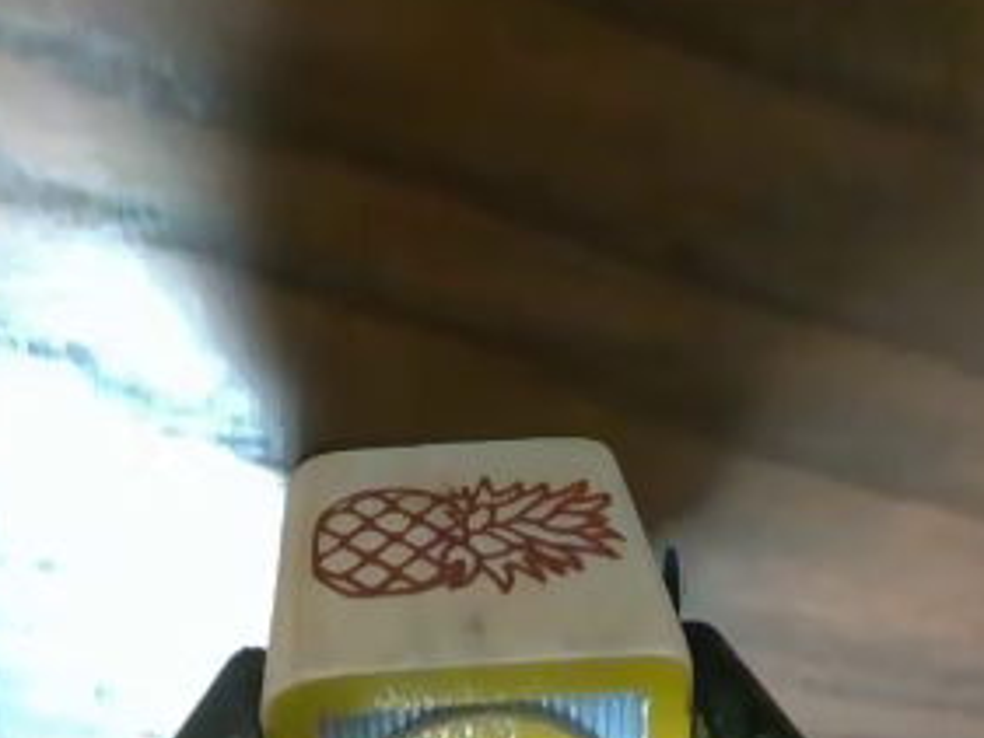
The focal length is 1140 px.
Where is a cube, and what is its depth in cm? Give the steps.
Pixel: (477, 666)
Edges: (264, 699), (688, 699)
Size in pixels = 688 - 264 = 424 px
Actual size: about 2.9 cm
Depth = focal length * actual size / size in pixels = 1140 * 2.9 / 424 = 7.8 cm
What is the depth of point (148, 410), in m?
0.100
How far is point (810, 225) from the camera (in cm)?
9.5
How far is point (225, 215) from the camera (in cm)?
9.3
